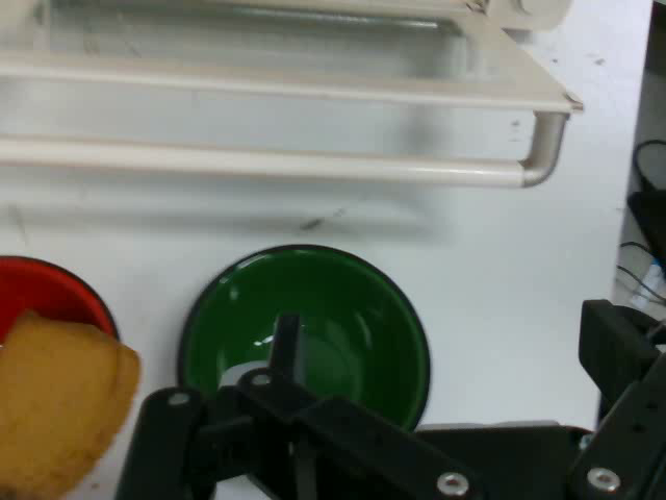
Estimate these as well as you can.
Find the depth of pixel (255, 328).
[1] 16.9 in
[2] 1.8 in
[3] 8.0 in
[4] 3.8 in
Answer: 1
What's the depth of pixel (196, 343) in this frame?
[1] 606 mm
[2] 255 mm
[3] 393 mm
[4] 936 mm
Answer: 3
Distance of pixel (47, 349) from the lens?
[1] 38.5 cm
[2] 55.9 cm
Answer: 1
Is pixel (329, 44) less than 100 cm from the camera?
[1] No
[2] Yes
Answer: 2
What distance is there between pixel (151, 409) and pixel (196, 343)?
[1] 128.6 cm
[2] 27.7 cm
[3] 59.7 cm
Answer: 2
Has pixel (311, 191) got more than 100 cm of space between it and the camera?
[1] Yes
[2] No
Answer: 2
